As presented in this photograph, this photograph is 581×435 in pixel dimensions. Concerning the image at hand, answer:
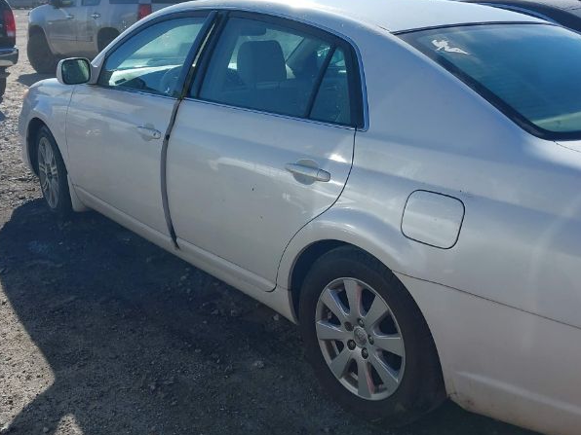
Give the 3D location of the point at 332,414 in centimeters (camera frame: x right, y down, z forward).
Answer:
(19, 86, 302)

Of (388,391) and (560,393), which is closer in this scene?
(560,393)

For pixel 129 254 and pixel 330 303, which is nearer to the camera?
pixel 330 303

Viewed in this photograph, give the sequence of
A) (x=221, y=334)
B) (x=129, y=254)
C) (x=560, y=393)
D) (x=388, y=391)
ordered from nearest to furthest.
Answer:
(x=560, y=393) < (x=388, y=391) < (x=221, y=334) < (x=129, y=254)

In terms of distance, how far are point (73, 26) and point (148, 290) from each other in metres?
9.27

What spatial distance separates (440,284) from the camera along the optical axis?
2.39 m

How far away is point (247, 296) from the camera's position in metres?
4.15

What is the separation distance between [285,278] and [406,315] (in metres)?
0.73

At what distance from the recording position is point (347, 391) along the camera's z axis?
2956 millimetres

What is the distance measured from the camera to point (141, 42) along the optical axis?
429 centimetres

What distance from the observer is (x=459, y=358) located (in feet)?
7.99

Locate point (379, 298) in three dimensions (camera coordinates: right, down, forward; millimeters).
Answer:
(346, 313, 2672)

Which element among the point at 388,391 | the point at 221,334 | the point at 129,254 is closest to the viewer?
the point at 388,391

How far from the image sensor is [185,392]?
3.19 meters

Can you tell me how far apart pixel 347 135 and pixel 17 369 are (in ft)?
6.49

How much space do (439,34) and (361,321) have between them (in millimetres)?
1263

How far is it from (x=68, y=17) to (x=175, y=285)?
949cm

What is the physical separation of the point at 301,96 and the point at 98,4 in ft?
31.1

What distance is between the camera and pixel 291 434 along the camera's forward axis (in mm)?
2879

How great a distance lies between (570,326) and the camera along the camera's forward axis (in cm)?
208

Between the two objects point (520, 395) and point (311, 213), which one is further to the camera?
point (311, 213)

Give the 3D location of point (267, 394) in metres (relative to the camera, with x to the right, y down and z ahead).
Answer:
(-0.10, 0.80, 3.16)

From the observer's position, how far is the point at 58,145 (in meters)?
4.93
